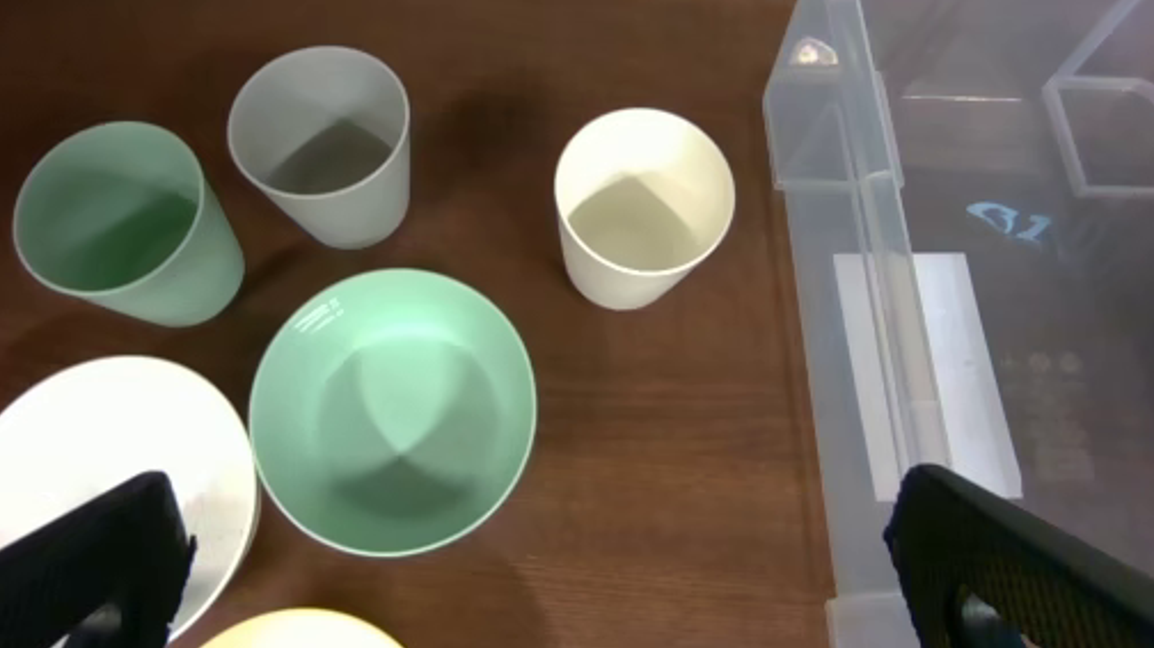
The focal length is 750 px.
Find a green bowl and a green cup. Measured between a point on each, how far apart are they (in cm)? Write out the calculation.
Green bowl: at (394, 378), depth ≈ 36.0 cm
Green cup: at (124, 236), depth ≈ 35.9 cm
Difference in the image plane ≈ 14.8 cm
Depth difference = 36.0 - 35.9 = 0.1 cm
Straight-line distance = sqrt(difference in the image plane^2 + depth difference^2) = sqrt(14.8^2 + 0.1^2) = 14.8 cm
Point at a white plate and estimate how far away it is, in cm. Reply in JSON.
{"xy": [120, 417], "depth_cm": 32.8}
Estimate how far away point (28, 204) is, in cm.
30.2
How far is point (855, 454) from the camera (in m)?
0.306
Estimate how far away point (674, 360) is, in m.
0.372
